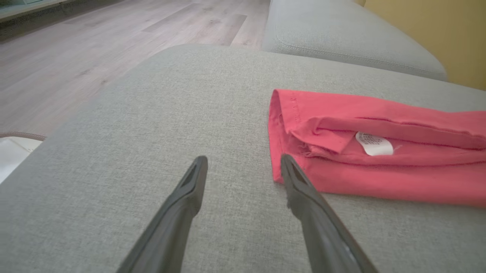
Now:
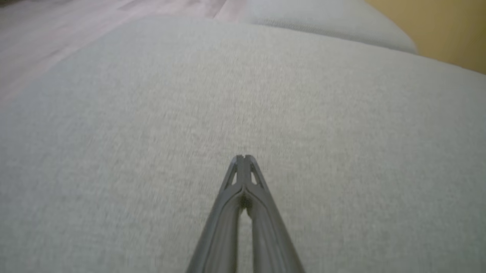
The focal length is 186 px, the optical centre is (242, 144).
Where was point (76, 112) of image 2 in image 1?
[115, 161]
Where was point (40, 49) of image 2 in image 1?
[71, 69]
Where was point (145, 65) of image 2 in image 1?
[181, 107]
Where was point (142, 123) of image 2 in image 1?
[182, 177]
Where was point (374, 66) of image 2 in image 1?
[414, 104]
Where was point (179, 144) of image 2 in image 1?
[220, 203]
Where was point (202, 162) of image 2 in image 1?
[246, 225]
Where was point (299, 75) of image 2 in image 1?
hidden
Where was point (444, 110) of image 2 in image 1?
out of view
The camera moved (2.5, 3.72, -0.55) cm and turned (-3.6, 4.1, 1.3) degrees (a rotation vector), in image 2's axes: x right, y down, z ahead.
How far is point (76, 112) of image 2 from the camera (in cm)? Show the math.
Same point in image 1: (115, 161)
Lens distortion: too large to triangulate
Depth by eye ≈ 16.4 cm
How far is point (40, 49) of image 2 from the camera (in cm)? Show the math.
Same point in image 1: (71, 69)
Lens distortion: too large to triangulate
Depth by eye ≈ 89.1 cm
